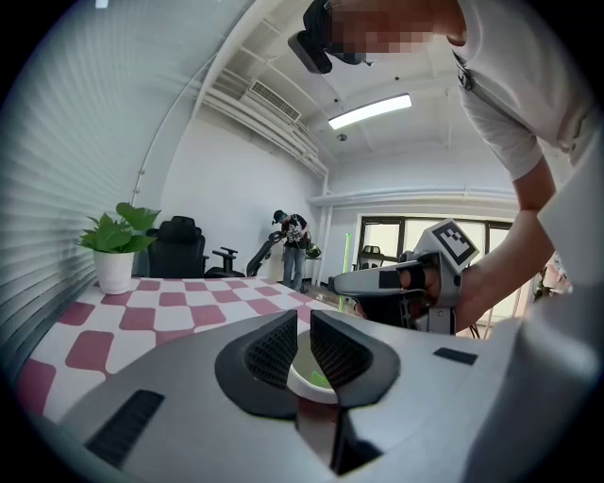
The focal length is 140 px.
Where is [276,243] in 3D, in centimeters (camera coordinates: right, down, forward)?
(-48.6, 4.7, 260.9)

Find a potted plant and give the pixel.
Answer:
(114, 249)

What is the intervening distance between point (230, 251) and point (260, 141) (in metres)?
2.003

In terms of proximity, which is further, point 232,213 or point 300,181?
point 300,181

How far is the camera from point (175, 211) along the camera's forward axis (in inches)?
55.11

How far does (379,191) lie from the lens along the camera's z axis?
2248mm

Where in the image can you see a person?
[292, 247]

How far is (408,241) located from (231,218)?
333.5 cm

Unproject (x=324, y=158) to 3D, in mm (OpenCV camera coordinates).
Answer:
(523, -2078, 3219)

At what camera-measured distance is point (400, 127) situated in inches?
75.69

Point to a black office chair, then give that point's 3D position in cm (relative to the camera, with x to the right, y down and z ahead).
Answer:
[177, 247], at (-95.7, 4.8, 88.0)

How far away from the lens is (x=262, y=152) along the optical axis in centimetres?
226.5

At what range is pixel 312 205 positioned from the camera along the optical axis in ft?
11.126

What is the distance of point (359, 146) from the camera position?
2.756m

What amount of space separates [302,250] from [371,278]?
80.79 inches

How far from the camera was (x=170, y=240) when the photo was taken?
838 mm

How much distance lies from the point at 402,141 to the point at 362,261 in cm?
275.0

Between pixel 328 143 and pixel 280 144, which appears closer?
pixel 280 144

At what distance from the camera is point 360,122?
200.5cm

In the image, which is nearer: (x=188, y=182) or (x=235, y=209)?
(x=188, y=182)
